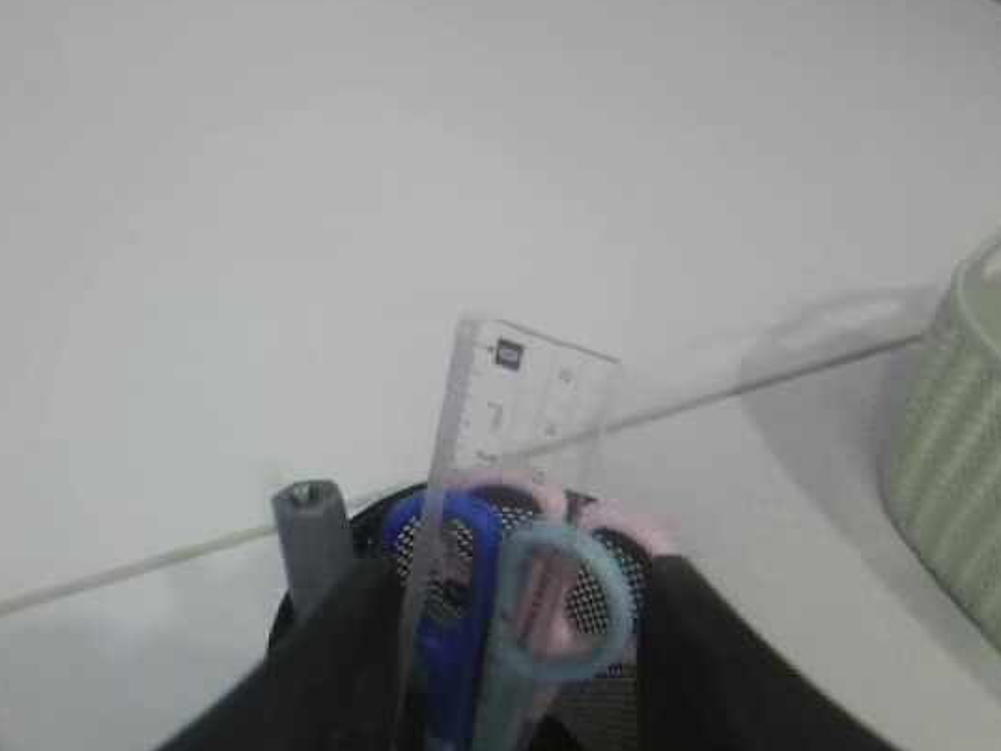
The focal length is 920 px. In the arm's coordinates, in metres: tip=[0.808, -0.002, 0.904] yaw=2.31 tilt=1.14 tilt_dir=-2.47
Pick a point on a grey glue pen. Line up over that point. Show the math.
Grey glue pen: pixel (310, 533)
Going straight down, the gripper lands: below the picture
Gap right in the picture ≈ -0.030 m
Gap up in the picture ≈ 0.025 m
Picture right, in the arm's axes = (cos(yaw), sin(yaw)) = (cos(2.31), sin(2.31)) = (-0.674, 0.739)
Picture up, in the arm's axes = (-sin(yaw), cos(yaw)) = (-0.739, -0.674)
Move = gap right · picture right + gap up · picture up = -0.030 · (-0.674, 0.739) + 0.025 · (-0.739, -0.674) = (0.002, -0.039) m
Goal = tip + move = (0.808, -0.002) + (0.002, -0.039) = (0.810, -0.041) m
Length of the move = √(0.002² + (-0.039)²) = 0.039 m
Lined up before moving (within 0.02 m)? 0.039 ≥ 0.02, so no
